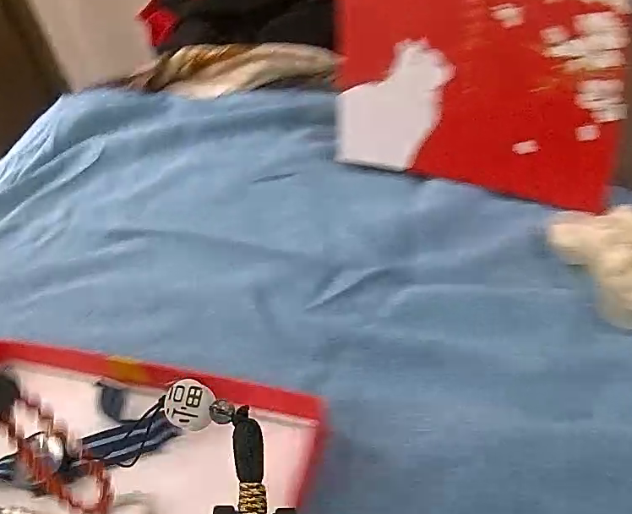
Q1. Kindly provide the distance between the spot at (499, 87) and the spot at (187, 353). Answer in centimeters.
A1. 30.8

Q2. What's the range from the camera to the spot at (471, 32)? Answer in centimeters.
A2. 37.1

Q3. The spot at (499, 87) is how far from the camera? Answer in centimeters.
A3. 37.9

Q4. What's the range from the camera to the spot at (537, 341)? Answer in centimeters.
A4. 29.0

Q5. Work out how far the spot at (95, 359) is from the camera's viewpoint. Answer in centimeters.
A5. 29.6

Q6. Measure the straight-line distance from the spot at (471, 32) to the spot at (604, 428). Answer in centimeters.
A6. 29.7

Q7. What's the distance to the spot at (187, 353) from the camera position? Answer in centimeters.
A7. 31.8

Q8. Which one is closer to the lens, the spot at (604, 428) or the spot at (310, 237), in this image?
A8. spot at (604, 428)

